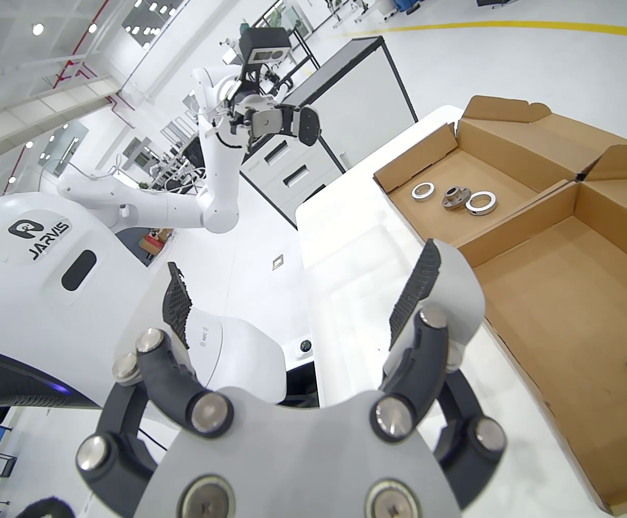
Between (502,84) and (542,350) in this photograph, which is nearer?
(542,350)

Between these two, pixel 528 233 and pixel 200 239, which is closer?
pixel 528 233

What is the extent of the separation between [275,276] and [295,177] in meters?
1.20

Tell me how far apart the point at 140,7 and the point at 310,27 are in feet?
11.34

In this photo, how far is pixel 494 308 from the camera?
35.7cm

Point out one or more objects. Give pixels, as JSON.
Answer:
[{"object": "rings", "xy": [424, 191]}]

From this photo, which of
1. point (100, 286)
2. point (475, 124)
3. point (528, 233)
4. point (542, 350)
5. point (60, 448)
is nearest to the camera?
point (542, 350)

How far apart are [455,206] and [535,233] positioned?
14.6 centimetres

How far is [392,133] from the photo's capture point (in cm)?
103.2

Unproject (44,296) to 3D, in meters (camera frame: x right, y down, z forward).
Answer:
(-0.318, 0.045, 0.259)

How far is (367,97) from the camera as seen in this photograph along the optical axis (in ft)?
2.97

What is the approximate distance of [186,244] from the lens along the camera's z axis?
4.56 m

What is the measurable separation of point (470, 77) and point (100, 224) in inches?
109.49

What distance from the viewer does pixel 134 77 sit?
15.874 ft

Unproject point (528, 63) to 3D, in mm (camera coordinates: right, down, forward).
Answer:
(1614, -1458, 1632)

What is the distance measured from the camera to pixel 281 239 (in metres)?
2.47

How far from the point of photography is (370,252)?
50.2cm

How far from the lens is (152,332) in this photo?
78mm
